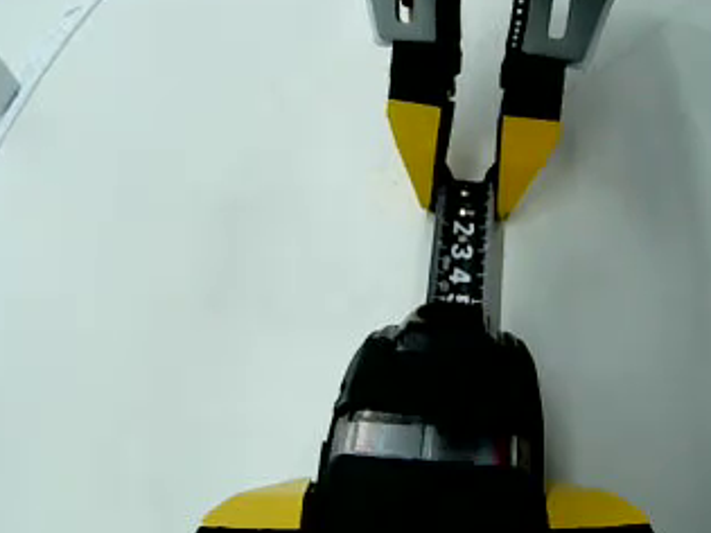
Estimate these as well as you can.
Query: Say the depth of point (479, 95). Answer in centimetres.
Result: 22.5 cm
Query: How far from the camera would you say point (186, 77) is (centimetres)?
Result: 28.4 cm
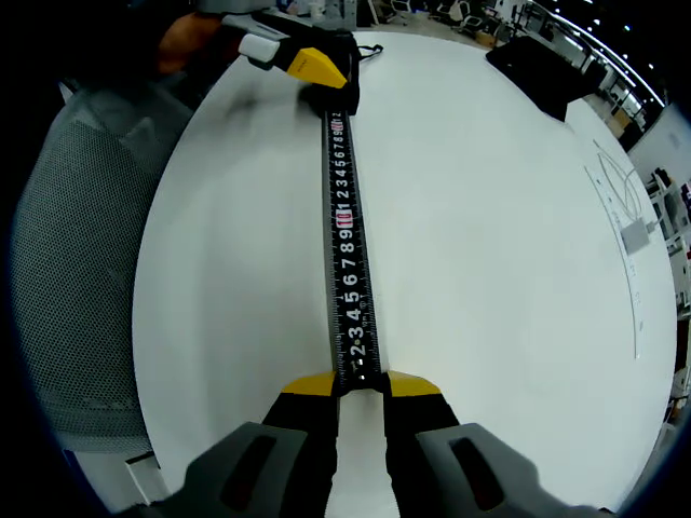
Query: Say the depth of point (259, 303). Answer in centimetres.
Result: 13.9 cm
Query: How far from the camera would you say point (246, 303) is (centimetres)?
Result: 13.9 cm
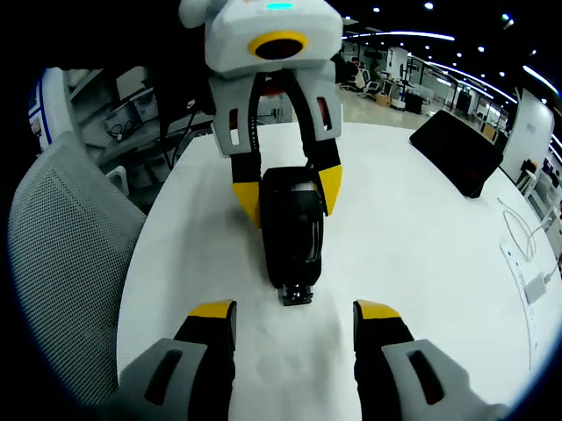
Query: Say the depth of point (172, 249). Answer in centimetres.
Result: 18.8 cm
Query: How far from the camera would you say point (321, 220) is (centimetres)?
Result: 12.5 cm
